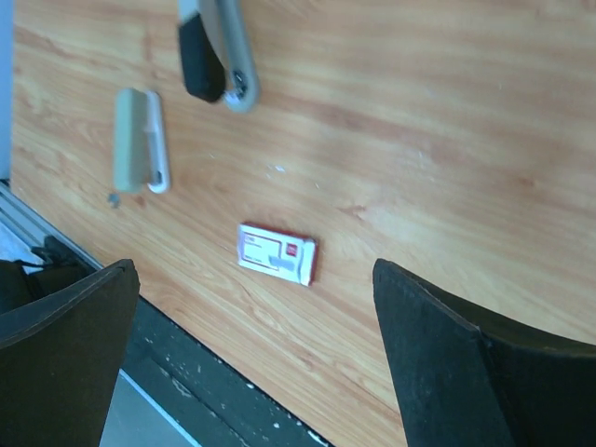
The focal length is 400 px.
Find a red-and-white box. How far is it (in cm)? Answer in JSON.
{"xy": [277, 253], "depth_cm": 34.0}
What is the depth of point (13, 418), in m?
0.07
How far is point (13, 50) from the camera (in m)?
0.61
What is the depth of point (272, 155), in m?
0.34
